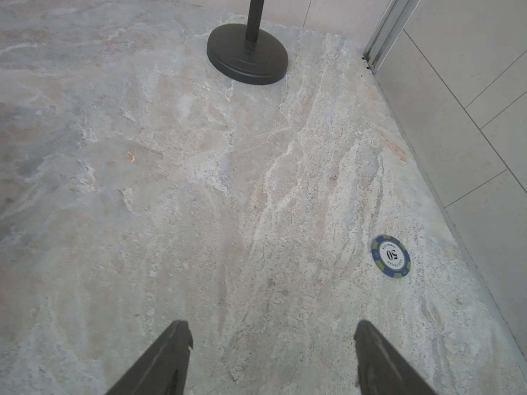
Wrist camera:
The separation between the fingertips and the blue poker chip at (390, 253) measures 18.9 cm.
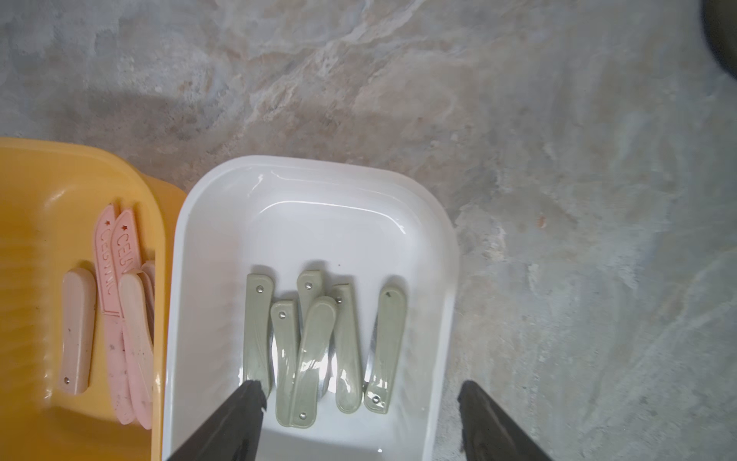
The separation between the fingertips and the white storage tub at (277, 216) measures 15.4 cm.
